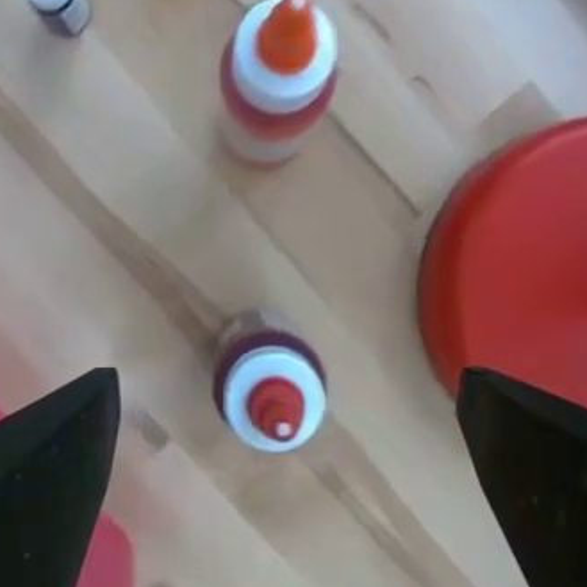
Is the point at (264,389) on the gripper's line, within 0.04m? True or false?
True.

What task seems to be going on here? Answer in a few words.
Reaching for a squeeze bottle

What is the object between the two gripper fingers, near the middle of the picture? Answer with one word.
Bottle

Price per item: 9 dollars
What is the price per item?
The price per item is 9 dollars.

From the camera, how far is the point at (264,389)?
0.154m.

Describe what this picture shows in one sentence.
Two squeeze bottles with white lids, one with an orange tip and one with a red tip, stand on a light wooden surface beside a large red round object, with dark gripper fingers at the lower edges.

